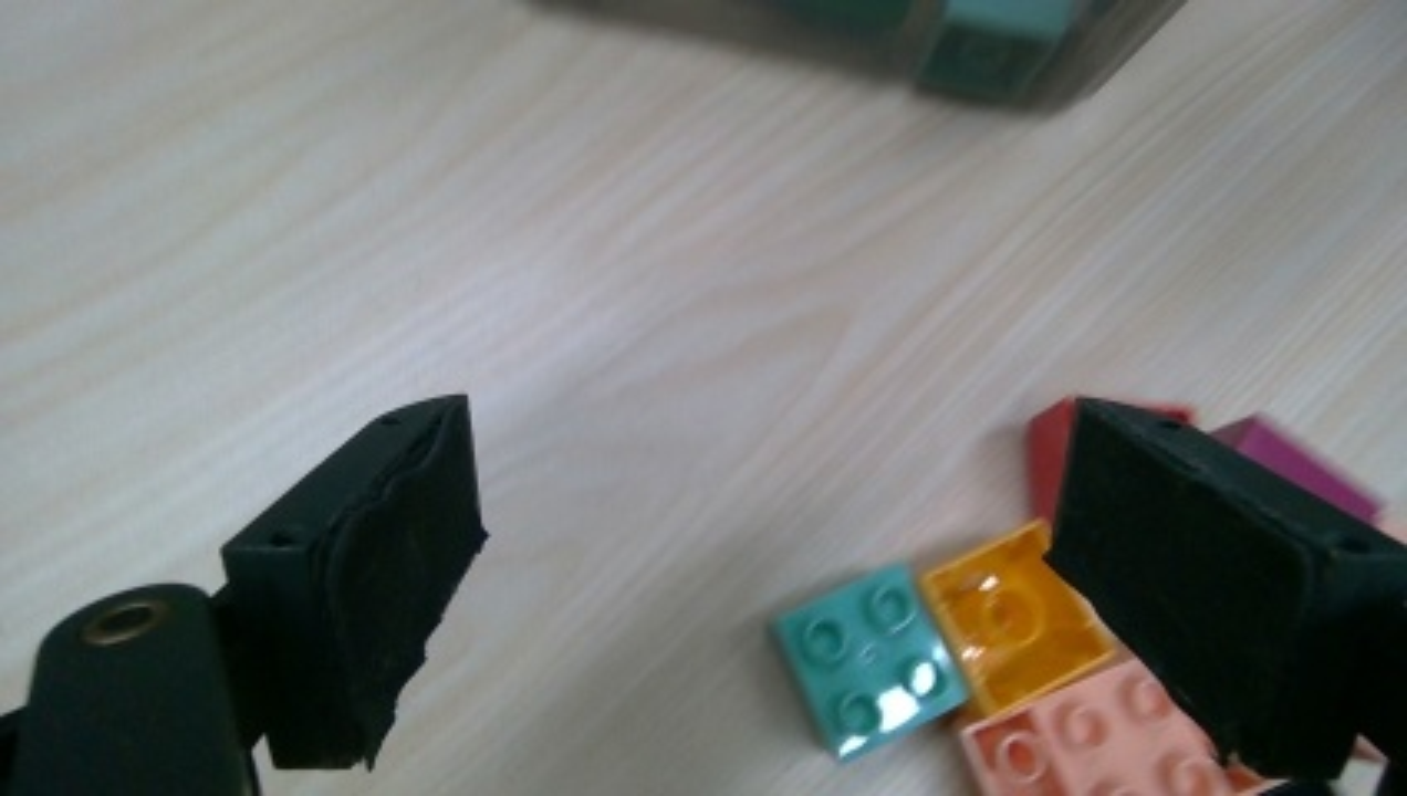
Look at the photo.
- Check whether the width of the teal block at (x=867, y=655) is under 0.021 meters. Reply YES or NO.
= NO.
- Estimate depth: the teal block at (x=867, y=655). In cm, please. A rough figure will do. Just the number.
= 15
